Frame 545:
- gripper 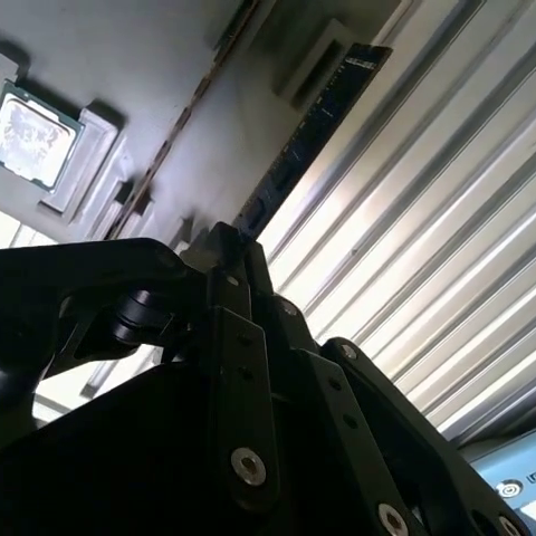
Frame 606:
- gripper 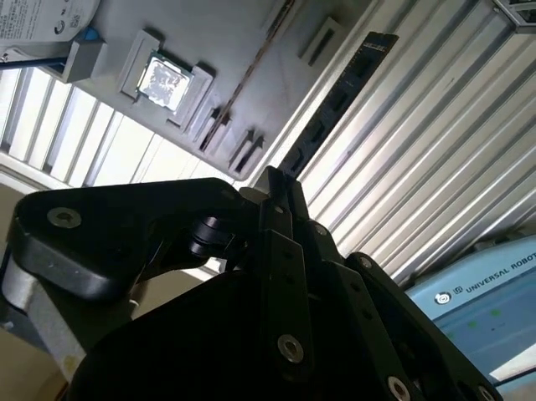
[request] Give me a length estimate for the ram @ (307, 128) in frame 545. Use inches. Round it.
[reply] around 3 inches
